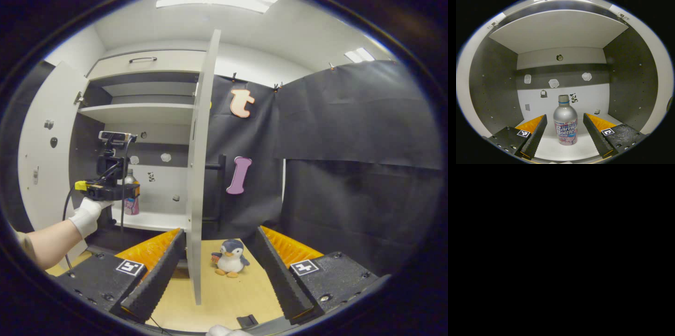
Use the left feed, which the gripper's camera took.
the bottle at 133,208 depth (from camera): 48 centimetres
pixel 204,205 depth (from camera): 102 centimetres
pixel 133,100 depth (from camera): 61 centimetres
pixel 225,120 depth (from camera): 102 centimetres
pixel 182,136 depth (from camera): 71 centimetres
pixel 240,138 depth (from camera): 106 centimetres
